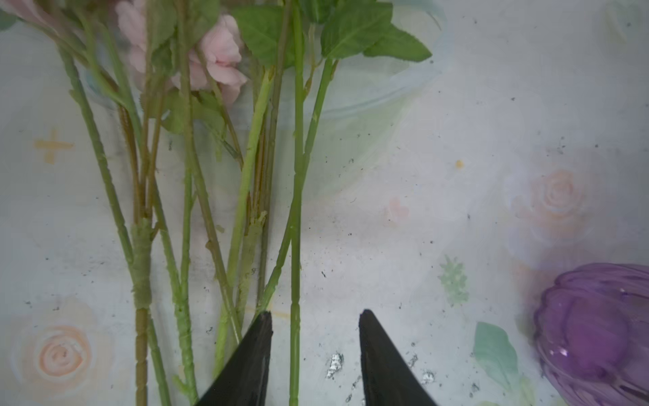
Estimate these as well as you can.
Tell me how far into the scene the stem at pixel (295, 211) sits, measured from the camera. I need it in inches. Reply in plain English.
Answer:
The estimated depth of the stem at pixel (295, 211) from the camera is 6.5 in.
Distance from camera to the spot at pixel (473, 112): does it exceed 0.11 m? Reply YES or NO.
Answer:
YES.
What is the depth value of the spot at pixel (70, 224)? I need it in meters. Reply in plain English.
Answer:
The z-distance from the camera to the spot at pixel (70, 224) is 0.157 m.
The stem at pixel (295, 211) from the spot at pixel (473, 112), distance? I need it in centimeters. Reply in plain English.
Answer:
The Euclidean distance from the stem at pixel (295, 211) to the spot at pixel (473, 112) measures 15.9 cm.
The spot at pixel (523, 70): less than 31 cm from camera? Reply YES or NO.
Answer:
YES.
